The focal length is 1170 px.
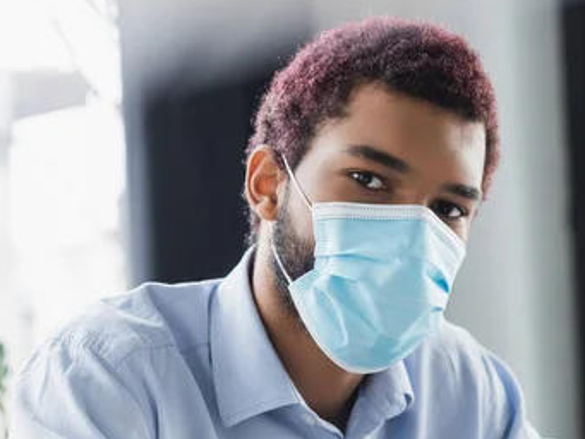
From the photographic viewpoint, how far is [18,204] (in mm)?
1639

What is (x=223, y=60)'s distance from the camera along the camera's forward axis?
3.80ft

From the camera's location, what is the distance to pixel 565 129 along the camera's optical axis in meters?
2.41

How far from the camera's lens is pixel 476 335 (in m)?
1.48

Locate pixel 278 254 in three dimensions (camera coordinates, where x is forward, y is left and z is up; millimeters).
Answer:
(1084, 13, -33)

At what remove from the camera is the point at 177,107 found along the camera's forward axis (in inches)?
61.8

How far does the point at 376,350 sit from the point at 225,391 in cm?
14

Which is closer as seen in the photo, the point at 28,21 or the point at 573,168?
the point at 28,21

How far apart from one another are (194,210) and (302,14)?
25.3 inches

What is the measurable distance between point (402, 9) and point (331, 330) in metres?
0.43

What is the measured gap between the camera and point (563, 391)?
1988mm

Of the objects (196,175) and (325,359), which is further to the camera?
(196,175)

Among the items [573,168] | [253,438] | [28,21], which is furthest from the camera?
[573,168]

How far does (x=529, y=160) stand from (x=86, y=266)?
71 cm

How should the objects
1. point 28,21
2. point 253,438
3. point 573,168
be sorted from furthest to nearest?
point 573,168 > point 28,21 > point 253,438

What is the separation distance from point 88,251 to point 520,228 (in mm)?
656

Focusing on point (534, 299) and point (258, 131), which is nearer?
point (258, 131)

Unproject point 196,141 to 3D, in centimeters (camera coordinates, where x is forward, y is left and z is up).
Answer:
(166, 14, 11)

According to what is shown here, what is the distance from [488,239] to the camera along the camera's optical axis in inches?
57.8

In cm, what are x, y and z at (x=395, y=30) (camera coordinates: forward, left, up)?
(106, -9, 17)

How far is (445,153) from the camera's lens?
0.98m

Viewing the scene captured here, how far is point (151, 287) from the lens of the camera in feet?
3.52

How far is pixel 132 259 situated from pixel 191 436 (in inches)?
32.2
